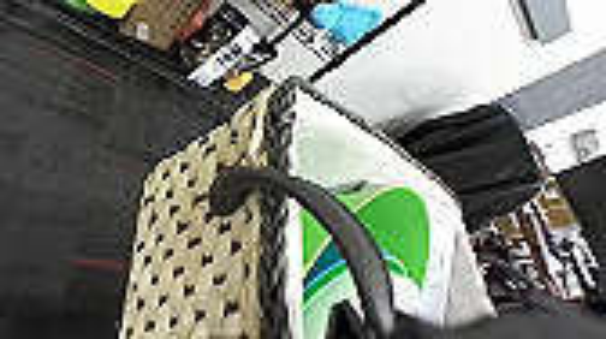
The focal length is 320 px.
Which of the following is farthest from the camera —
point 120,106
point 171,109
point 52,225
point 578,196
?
point 578,196

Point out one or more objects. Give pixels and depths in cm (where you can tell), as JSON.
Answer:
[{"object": "dark grey carpet floor", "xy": [63, 182], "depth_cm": 86.6}, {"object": "curved dark handle", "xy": [340, 225]}]

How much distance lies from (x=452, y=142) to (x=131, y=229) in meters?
1.47

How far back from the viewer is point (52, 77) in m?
0.94

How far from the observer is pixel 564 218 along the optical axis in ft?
6.63

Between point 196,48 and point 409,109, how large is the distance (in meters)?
1.33

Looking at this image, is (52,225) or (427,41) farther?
(427,41)

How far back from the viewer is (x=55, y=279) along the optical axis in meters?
0.78

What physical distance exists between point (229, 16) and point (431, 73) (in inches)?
46.03

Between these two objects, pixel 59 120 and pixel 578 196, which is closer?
pixel 59 120

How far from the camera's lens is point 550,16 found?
1323 millimetres

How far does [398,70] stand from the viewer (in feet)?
5.37

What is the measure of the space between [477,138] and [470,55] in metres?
0.41

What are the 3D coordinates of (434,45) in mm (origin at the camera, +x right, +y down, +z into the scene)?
(634, -623, 1503)

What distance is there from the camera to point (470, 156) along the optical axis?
1.50 meters

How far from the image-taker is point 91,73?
3.385 ft

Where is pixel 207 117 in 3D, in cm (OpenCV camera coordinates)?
(-38.0, -25.5, 134.5)

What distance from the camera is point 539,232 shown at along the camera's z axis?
67.26 inches
